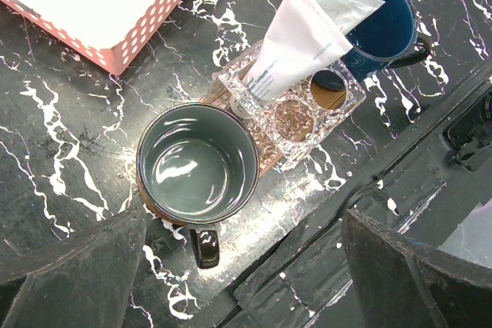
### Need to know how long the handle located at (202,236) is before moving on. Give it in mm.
30 millimetres

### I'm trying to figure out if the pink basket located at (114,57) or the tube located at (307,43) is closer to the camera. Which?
the tube

